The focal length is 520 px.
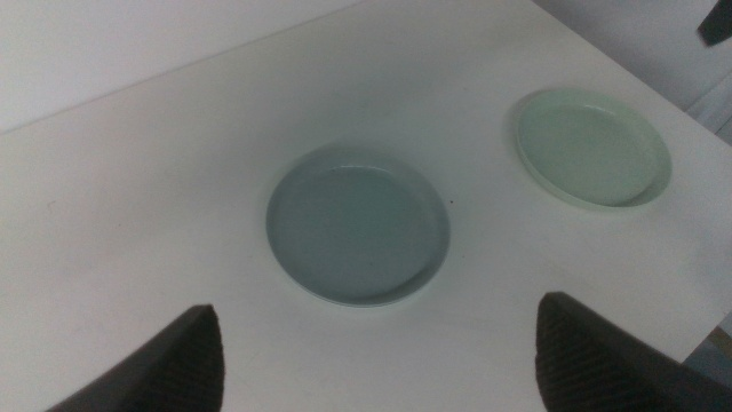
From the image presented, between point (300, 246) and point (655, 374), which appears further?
point (300, 246)

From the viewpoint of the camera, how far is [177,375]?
95 mm

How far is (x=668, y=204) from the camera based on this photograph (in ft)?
1.96

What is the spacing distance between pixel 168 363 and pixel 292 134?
0.56m

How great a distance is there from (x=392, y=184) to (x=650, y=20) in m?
0.54

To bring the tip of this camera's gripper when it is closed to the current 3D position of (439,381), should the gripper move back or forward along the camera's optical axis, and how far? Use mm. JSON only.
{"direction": "forward", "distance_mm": 342}

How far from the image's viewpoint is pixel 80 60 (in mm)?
586

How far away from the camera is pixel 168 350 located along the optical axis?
94mm

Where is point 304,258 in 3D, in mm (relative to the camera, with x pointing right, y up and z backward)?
(-61, -52, -521)

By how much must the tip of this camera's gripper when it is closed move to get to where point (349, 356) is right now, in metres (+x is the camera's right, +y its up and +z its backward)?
(-0.019, -0.105, -0.350)

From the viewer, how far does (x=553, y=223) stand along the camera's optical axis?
1.875 feet

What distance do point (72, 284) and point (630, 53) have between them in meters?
0.87

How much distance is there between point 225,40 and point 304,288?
1.266 ft

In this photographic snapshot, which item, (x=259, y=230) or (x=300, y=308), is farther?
(x=259, y=230)

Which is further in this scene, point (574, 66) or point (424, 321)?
point (574, 66)

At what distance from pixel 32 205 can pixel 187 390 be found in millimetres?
544

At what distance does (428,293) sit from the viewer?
0.51 m

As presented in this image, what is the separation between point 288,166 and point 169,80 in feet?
0.70

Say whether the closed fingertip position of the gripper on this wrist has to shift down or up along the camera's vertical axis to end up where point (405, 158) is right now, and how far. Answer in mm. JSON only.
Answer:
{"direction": "up", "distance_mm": 89}

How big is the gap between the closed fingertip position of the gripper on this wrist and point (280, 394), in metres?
0.36

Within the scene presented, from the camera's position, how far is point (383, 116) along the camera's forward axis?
66.6cm

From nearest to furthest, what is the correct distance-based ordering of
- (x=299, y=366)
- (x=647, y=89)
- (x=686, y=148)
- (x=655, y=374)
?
(x=655, y=374)
(x=299, y=366)
(x=686, y=148)
(x=647, y=89)

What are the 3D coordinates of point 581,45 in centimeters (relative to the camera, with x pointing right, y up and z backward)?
(32.5, 24.3, -78.4)

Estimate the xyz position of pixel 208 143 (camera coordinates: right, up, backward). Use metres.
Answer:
(-0.186, 0.075, -0.617)

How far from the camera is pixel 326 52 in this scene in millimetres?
737

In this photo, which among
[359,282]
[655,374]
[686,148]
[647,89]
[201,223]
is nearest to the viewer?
[655,374]

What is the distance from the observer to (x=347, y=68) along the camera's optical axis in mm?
718
